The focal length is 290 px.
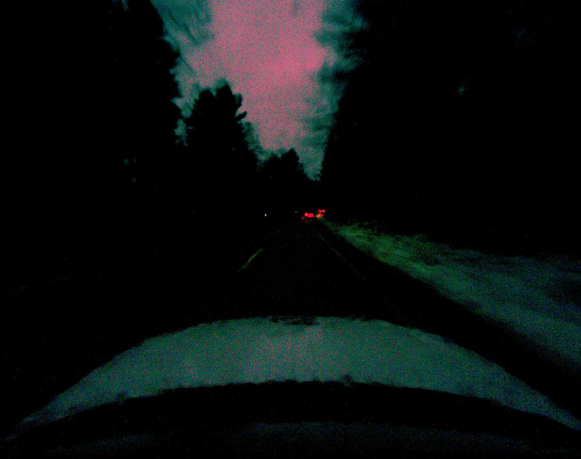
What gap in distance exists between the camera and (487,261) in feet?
24.5

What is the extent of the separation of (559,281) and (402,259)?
140 inches

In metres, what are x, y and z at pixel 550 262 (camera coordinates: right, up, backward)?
(5.24, -0.63, -5.73)

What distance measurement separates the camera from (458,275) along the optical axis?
22.2 ft

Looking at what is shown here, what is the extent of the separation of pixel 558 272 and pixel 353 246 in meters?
6.75

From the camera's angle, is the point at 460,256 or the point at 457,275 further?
the point at 460,256

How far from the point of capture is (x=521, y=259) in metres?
6.69

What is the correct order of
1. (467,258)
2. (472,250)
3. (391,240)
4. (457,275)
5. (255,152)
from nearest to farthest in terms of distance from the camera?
(457,275)
(467,258)
(472,250)
(391,240)
(255,152)

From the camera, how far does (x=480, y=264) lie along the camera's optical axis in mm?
7356

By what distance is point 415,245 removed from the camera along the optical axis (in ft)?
36.9

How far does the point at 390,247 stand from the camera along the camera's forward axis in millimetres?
11694

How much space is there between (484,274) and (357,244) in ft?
18.7

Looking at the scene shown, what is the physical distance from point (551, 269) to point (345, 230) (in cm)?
1533

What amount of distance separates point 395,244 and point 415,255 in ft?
9.68

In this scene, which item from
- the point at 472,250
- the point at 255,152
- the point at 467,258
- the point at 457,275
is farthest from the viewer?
the point at 255,152

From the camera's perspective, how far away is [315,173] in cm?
5341

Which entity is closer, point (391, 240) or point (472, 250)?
point (472, 250)

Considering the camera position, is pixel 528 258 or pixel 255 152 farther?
pixel 255 152

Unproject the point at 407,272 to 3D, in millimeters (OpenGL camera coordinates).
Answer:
(2897, -1002, -6973)

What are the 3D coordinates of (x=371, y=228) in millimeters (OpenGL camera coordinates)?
(5576, 99, -19059)

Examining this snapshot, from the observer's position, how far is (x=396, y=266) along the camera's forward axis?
7.35 metres

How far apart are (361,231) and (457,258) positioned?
36.6 ft

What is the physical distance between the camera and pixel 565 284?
4685mm
